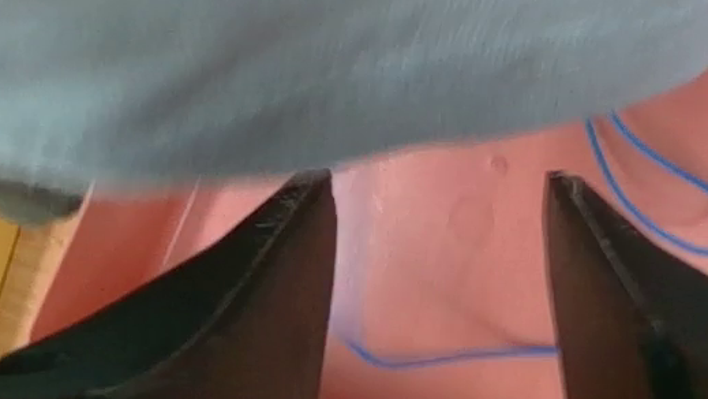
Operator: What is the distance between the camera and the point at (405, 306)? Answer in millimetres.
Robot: 279 millimetres
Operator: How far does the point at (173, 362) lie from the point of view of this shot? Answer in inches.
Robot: 3.0 inches
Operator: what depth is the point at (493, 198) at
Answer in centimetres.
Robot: 26.7 centimetres
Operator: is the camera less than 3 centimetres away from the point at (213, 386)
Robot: no
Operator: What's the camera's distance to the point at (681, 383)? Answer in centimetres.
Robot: 7.0 centimetres
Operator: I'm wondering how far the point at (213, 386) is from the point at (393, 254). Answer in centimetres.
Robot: 19.5 centimetres
